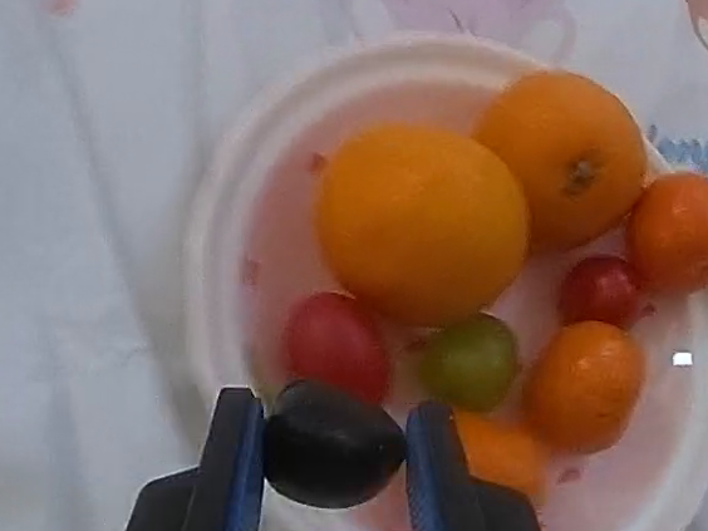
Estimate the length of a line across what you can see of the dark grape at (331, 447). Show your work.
True size: about 1.9 cm
Edges: (316, 507), (346, 394)
Size in the image = sqrt((346 - 316)^2 + (507 - 394)^2) = 117 px
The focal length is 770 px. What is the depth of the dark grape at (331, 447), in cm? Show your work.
Depth = focal length * true size / size in the image = 770 * 1.9 / 117 = 12.5 cm
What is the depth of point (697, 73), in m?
0.320
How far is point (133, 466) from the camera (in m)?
0.196
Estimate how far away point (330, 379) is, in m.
0.212
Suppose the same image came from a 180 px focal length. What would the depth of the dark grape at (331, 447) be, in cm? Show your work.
Depth = focal length * true size / size in the image = 180 * 1.9 / 117 = 2.9 cm
